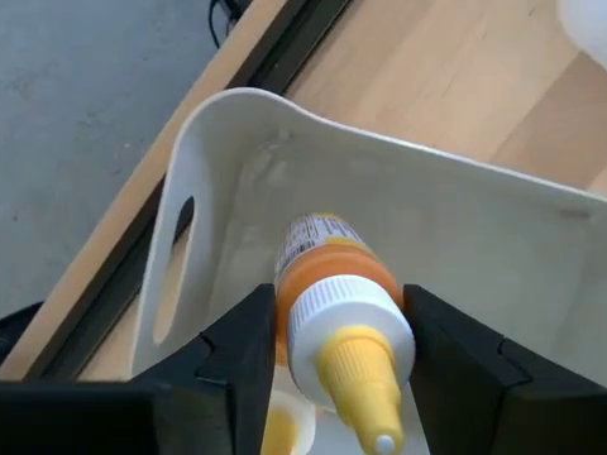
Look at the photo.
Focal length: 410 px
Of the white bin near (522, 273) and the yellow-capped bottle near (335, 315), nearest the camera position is the yellow-capped bottle.
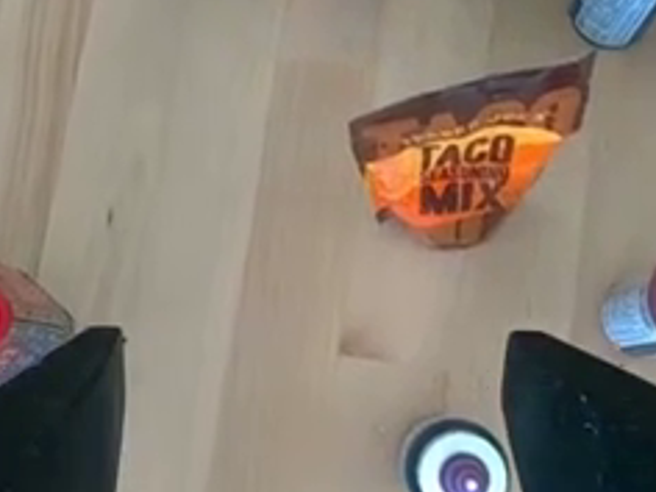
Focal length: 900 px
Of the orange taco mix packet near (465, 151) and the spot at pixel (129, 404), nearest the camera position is the orange taco mix packet near (465, 151).
